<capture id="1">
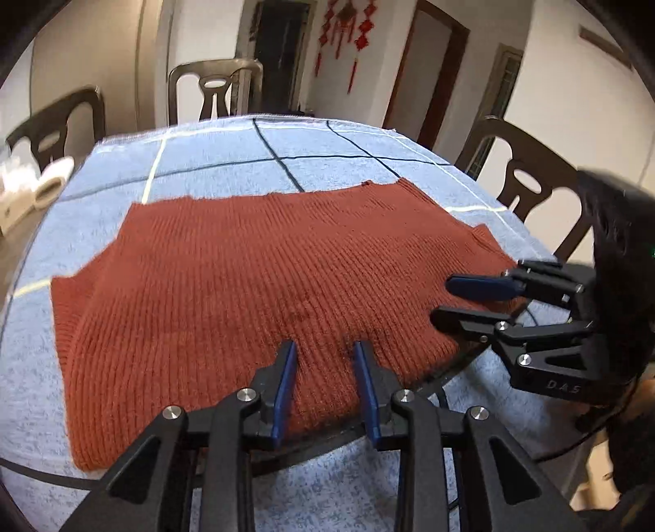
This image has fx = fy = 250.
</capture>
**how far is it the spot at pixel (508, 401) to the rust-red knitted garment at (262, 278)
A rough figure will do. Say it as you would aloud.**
Eighteen centimetres

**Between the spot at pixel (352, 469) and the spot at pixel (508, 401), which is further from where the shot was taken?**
The spot at pixel (508, 401)

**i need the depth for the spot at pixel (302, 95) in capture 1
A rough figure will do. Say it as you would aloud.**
Two hundred eighty-four centimetres

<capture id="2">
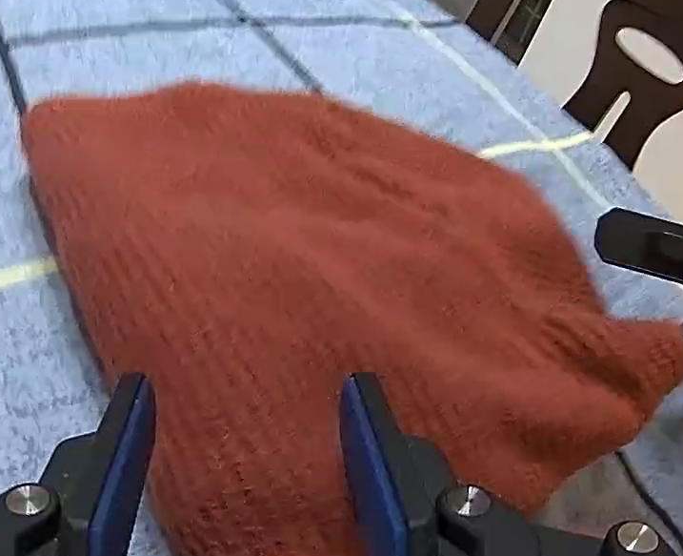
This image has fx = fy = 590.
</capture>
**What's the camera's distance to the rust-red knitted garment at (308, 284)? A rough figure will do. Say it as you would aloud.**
Sixteen centimetres

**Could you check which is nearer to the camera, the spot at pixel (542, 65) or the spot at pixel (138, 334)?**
The spot at pixel (138, 334)

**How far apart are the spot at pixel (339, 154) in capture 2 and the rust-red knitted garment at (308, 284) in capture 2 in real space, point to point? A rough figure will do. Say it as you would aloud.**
Eight centimetres

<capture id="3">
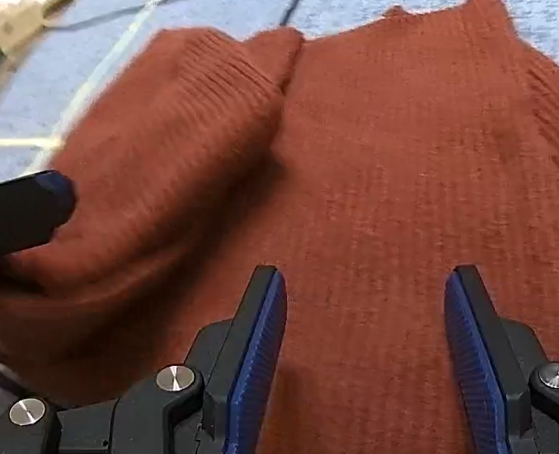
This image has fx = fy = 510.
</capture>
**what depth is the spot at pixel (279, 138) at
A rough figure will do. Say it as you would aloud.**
Twenty centimetres

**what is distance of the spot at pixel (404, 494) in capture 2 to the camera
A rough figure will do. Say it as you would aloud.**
Eight centimetres

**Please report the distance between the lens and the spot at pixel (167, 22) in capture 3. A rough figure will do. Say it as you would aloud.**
Thirty-six centimetres

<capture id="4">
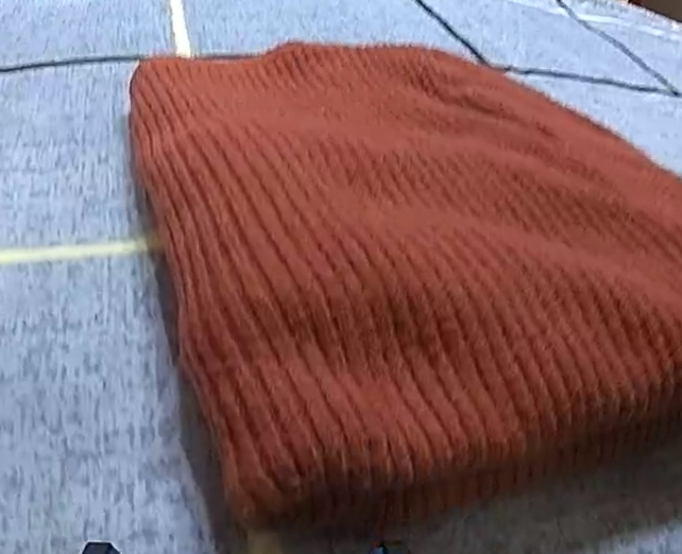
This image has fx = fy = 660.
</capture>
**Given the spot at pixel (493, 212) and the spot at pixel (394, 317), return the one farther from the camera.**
The spot at pixel (493, 212)

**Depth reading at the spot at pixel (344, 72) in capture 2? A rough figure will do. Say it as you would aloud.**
Thirty-five centimetres

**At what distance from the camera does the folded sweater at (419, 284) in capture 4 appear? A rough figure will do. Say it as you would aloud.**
Fourteen centimetres

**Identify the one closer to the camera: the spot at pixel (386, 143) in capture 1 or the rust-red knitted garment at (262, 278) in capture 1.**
The rust-red knitted garment at (262, 278) in capture 1

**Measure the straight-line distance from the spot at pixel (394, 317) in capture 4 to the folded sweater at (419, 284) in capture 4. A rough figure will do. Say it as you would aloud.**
One centimetre

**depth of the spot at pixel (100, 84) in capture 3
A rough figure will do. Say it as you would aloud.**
Thirty-five centimetres

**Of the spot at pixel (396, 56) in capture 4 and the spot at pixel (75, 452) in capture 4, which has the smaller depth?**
The spot at pixel (75, 452) in capture 4

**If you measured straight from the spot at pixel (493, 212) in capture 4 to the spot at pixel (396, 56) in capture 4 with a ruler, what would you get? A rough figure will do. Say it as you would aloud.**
Twelve centimetres

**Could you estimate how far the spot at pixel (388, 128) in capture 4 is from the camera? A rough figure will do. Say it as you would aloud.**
Twenty-one centimetres

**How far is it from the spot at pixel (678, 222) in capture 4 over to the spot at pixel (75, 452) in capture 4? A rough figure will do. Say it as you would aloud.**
Eighteen centimetres

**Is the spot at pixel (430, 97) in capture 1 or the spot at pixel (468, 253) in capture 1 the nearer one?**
The spot at pixel (468, 253) in capture 1

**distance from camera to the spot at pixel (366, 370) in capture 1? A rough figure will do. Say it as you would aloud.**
Ten centimetres

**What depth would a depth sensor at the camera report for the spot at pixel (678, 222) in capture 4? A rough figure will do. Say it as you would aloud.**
Nineteen centimetres

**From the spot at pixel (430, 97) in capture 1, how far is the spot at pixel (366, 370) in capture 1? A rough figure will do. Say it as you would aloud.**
Three hundred thirty-seven centimetres

